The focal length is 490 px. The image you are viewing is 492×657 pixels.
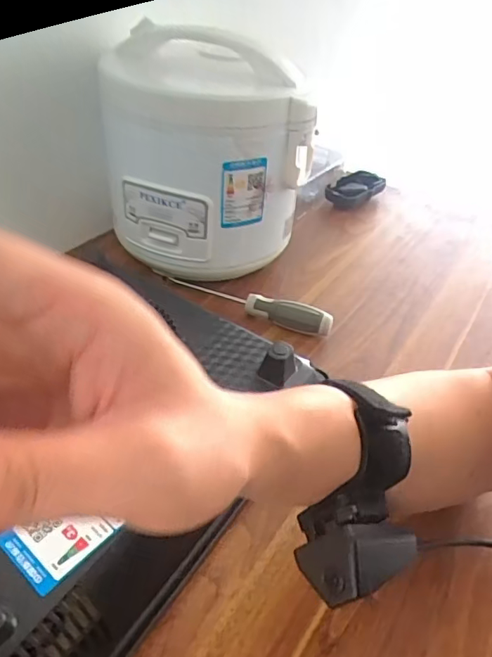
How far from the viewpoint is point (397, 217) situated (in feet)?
2.378

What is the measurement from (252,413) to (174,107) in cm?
34.2

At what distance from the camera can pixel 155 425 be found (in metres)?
0.134

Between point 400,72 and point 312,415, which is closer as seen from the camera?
point 312,415

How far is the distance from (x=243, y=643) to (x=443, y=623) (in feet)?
0.404

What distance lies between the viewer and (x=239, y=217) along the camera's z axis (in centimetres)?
49.0

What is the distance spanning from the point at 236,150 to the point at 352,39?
0.135 metres

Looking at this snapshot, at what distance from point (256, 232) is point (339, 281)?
130 millimetres

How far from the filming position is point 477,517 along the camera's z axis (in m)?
0.365

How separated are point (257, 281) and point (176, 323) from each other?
0.165 meters

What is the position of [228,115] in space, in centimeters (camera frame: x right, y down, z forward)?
(-1.5, -18.5, 43.0)

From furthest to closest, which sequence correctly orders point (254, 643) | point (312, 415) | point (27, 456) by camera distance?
1. point (254, 643)
2. point (312, 415)
3. point (27, 456)

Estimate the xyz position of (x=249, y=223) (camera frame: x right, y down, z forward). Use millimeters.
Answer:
(3, -106, 497)

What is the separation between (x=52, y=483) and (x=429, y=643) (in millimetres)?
279

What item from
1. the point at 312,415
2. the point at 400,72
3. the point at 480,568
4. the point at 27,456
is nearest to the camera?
the point at 27,456

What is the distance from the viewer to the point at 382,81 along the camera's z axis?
49.6cm

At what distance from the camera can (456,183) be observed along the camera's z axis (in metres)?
0.708

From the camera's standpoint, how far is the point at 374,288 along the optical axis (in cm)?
56.9

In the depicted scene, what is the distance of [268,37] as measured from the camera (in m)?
0.461

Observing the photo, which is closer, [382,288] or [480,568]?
[480,568]

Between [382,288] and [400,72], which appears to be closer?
[400,72]

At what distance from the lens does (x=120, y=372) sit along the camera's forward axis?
0.137 metres

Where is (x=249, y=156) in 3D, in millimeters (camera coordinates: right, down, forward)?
(3, -163, 469)
